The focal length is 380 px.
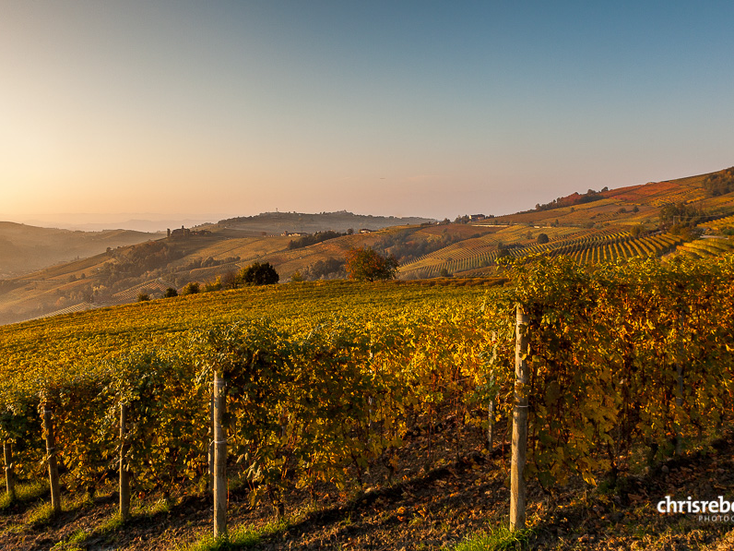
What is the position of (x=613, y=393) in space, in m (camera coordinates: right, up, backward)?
(3.94, -1.91, -6.45)

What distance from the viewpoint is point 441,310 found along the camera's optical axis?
41.6 ft

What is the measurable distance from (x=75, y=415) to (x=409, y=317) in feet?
27.9

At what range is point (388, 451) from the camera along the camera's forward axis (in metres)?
8.22

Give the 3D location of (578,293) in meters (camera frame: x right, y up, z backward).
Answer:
(3.10, -0.27, -5.90)

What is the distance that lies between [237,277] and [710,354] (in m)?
71.4

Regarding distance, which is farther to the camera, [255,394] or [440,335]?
[440,335]

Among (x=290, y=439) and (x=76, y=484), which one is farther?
(x=76, y=484)

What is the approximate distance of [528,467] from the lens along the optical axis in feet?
18.9

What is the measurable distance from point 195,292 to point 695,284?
67.1 metres

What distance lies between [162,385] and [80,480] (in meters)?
3.79

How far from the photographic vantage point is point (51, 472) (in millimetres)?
7575

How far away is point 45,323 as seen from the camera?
37.8m

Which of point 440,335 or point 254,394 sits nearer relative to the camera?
point 254,394

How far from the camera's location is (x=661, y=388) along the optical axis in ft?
24.3

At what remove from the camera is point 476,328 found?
8210 mm

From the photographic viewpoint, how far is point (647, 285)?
7.21 metres

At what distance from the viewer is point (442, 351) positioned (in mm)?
8118

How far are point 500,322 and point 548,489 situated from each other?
2.71 m

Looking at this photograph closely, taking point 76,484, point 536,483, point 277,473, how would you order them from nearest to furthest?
point 277,473 < point 536,483 < point 76,484

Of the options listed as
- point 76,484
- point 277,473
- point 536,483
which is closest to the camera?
point 277,473

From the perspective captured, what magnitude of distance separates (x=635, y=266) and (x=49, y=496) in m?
14.4

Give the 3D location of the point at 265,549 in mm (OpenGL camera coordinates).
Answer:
(-1545, -4118, -5606)
